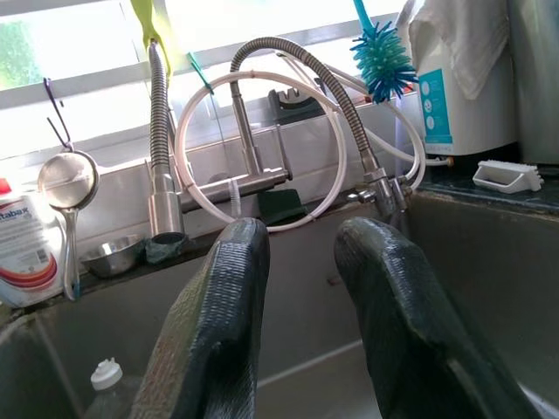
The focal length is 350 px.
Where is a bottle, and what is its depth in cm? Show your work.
Position in the image: (31, 231)
Edges: (32, 191), (32, 304)
Span in pixels = 304 − 191 = 113 px
Real span ≈ 13.6 cm
Distance = focal length × real span / span in pixels = 350 × 13.6 / 113 = 42.1 cm
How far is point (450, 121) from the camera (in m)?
0.473
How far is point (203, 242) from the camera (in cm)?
49.3
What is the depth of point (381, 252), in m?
0.074
